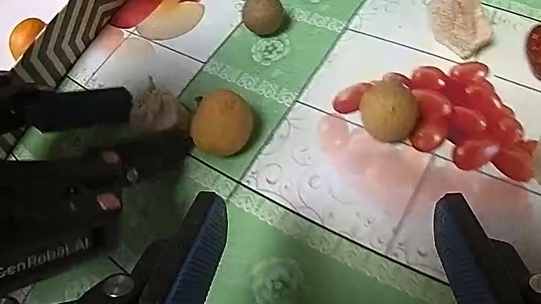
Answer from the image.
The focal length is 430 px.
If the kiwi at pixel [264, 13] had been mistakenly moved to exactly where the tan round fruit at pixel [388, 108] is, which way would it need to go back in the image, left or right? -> Left
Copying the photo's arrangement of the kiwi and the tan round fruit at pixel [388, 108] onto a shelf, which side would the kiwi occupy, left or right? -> Left
